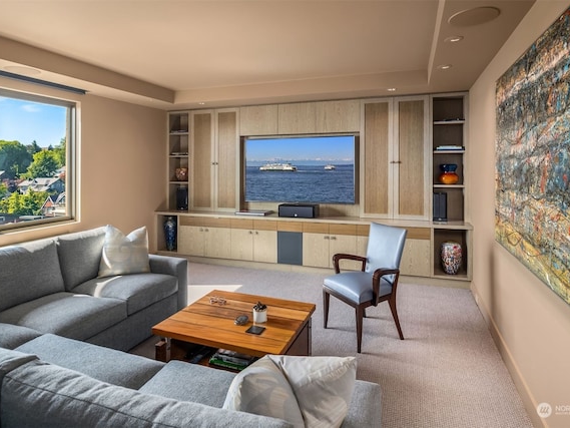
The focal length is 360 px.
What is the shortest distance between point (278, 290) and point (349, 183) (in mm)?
1792

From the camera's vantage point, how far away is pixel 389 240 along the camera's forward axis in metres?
3.22

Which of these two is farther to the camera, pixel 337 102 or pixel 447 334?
pixel 337 102

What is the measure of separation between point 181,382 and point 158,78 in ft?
13.1

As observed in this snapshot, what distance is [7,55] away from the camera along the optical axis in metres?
3.18

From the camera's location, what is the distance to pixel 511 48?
2.47m

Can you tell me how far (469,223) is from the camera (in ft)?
14.1

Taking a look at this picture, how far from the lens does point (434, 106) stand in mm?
4742

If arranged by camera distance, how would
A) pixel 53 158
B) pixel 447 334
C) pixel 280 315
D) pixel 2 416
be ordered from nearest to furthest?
pixel 2 416
pixel 280 315
pixel 447 334
pixel 53 158

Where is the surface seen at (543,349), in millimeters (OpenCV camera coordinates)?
(1334, 697, 1827)

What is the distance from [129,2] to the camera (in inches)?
100

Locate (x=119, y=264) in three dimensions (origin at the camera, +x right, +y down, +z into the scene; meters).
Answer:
(-1.47, 0.44, 3.21)

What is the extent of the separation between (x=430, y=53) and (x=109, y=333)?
146 inches

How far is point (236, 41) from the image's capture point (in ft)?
10.7

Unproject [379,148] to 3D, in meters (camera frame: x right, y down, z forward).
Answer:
(1.26, -0.87, 4.75)

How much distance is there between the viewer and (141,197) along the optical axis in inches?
214

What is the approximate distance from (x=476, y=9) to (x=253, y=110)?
3.61 metres

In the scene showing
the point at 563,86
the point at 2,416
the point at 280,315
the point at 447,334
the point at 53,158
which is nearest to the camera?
the point at 2,416

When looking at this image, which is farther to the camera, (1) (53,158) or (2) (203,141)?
(2) (203,141)

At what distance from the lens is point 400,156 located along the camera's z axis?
4.66 metres

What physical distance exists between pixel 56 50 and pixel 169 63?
1.05 metres

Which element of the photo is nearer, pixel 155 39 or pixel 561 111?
pixel 561 111

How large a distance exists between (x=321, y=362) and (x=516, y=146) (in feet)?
6.28
